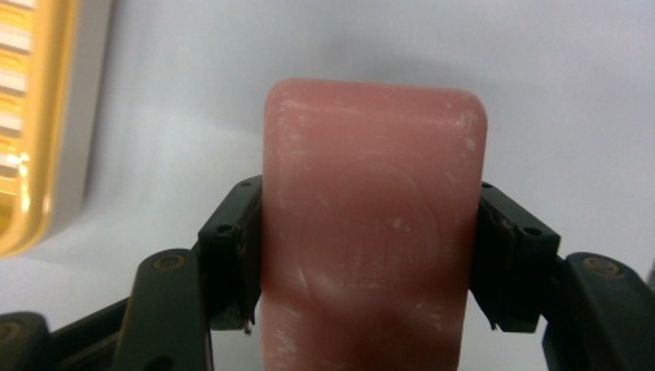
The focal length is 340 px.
**Question:** checking depth order, the spot at pixel (139, 79) or the spot at pixel (487, 305) nearer the camera?
a) the spot at pixel (487, 305)
b) the spot at pixel (139, 79)
**Answer:** a

**Question:** Let me know the depth of the spot at pixel (464, 65).
a) 33.1 centimeters
b) 70.3 centimeters
c) 15.5 centimeters
d) 7.3 centimeters
**Answer:** c

**Question:** How far is the spot at pixel (504, 85) from me, looking through this camera?
a) 15.8 centimeters
b) 28.7 centimeters
**Answer:** a

**Question:** Give the 3D distance separating the spot at pixel (363, 223) and the spot at pixel (186, 286).
a) 3.4 centimeters
b) 14.0 centimeters
c) 6.9 centimeters
d) 28.2 centimeters
**Answer:** a

**Question:** What's farther from the viewpoint: the spot at pixel (363, 223) or the spot at pixel (543, 139)?
a) the spot at pixel (543, 139)
b) the spot at pixel (363, 223)
**Answer:** a

**Question:** Along the viewing direction, how far away is the spot at pixel (186, 286)?
a) 8.8 centimeters
b) 6.0 centimeters
**Answer:** b

**Question:** Could you tell me how far apart the spot at pixel (139, 79) and the spot at pixel (543, 139) really are?
a) 5.7 centimeters
b) 8.5 centimeters
c) 12.8 centimeters
d) 19.2 centimeters
**Answer:** d

